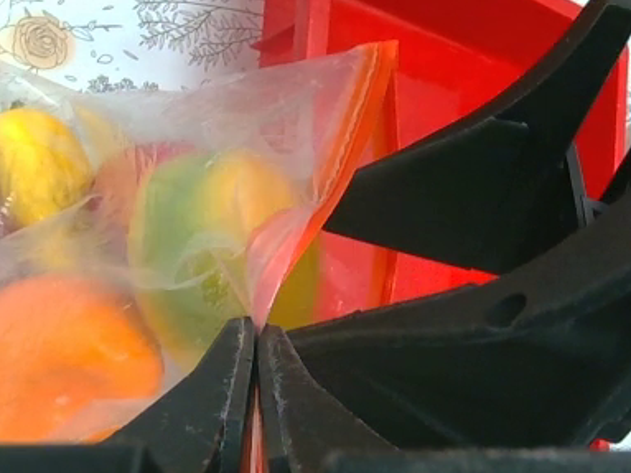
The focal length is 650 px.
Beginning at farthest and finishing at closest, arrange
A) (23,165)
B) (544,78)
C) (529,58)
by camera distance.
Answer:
(529,58), (23,165), (544,78)

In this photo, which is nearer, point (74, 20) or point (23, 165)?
point (23, 165)

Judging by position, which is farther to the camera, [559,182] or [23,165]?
[23,165]

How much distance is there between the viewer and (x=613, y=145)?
1.596 feet

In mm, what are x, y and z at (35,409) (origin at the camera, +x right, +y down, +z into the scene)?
(-96, 59, 212)

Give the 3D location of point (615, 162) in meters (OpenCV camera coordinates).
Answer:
(0.215, -0.053, 0.486)

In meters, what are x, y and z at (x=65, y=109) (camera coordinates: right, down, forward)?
(-0.120, -0.061, 0.302)

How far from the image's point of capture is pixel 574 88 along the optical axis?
199 millimetres

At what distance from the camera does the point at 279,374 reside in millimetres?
105

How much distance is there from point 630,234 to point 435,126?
375mm

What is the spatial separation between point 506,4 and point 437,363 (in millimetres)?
358

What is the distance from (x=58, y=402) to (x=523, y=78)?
0.616 ft

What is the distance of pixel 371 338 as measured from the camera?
0.489ft

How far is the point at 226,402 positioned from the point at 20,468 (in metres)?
0.06

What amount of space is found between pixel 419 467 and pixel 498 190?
0.647ft

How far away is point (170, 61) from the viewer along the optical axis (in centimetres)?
36.0

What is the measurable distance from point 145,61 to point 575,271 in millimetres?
288

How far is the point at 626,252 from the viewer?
4.46 inches

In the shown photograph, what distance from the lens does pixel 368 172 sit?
22.2 cm

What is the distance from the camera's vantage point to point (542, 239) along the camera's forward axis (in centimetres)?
22.3

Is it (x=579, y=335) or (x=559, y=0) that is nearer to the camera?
(x=579, y=335)

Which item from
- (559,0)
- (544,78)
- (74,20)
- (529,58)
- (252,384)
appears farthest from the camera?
(529,58)

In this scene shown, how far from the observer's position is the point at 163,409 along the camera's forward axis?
89 mm
